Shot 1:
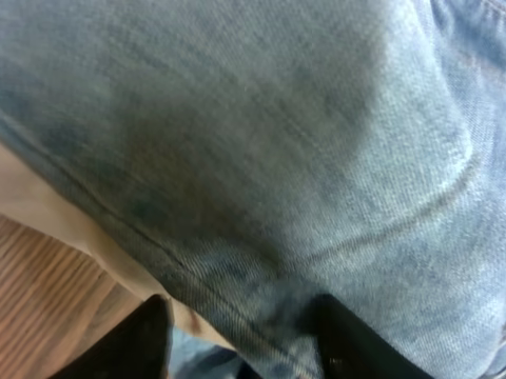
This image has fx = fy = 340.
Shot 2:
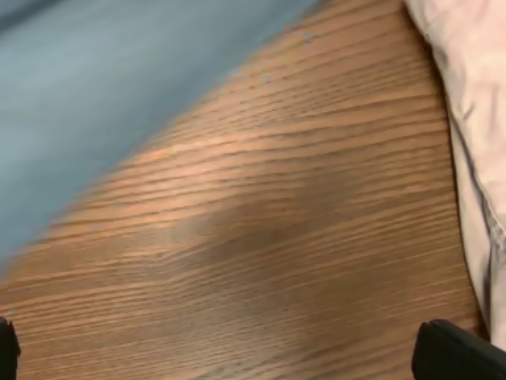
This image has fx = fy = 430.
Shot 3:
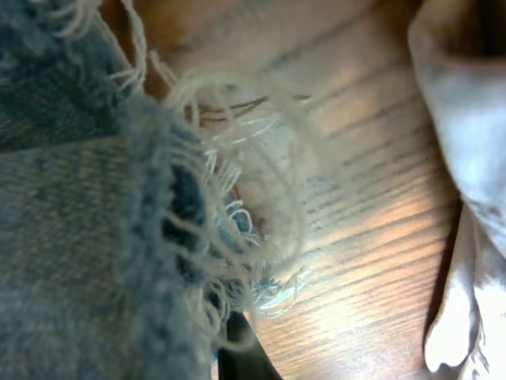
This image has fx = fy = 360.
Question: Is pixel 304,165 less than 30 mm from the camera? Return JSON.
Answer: {"value": false}

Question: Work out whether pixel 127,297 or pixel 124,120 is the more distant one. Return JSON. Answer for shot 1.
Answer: {"value": "pixel 127,297"}

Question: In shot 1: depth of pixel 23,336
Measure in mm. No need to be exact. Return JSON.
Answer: {"value_mm": 129}

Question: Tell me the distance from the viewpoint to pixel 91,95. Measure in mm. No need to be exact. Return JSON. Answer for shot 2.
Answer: {"value_mm": 298}

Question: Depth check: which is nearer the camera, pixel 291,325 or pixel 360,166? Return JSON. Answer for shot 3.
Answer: {"value": "pixel 360,166"}

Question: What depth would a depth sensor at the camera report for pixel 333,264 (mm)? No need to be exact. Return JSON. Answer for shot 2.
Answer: {"value_mm": 310}

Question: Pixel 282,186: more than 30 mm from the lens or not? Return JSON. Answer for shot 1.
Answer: {"value": true}

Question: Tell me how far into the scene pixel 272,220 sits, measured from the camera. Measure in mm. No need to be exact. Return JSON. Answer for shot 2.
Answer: {"value_mm": 307}

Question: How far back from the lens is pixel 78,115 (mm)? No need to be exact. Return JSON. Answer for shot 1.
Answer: {"value_mm": 74}

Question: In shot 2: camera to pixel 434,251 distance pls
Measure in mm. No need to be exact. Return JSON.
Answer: {"value_mm": 311}

